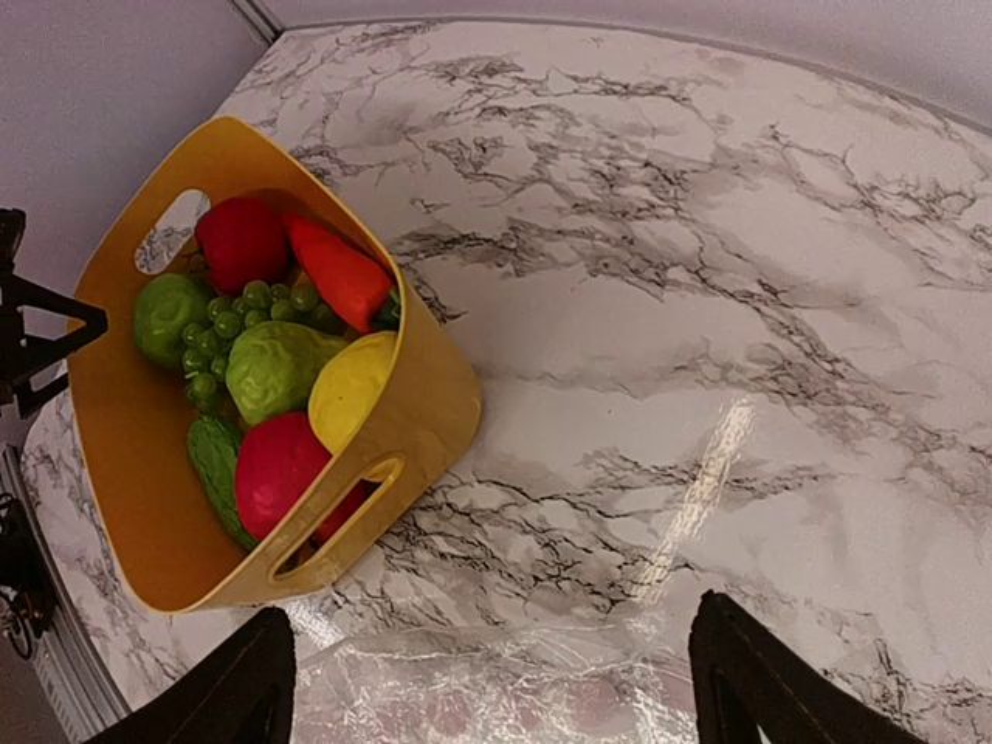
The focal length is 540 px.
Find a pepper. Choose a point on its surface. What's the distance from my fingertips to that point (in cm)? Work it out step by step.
Where the fingertips would meet: pixel (489, 638), depth ≈ 9.4 cm
Pepper: pixel (352, 282), depth ≈ 31.4 cm
Ahead = object depth - fingertip depth = 31.4 - 9.4 = 22.0 cm
Right of the fingertips ≈ -8.0 cm
Down from the fingertips ≈ -10.3 cm
Total distance = sqrt(ahead^2 + right^2 + down^2) = sqrt(22.0^2 + (-8.0)^2 + (-10.3)^2) = 25.6 cm
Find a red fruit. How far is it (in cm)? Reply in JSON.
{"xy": [242, 241], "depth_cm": 34.7}
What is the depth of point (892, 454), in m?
0.21
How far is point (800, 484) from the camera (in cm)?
22.4
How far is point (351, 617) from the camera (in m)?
0.29
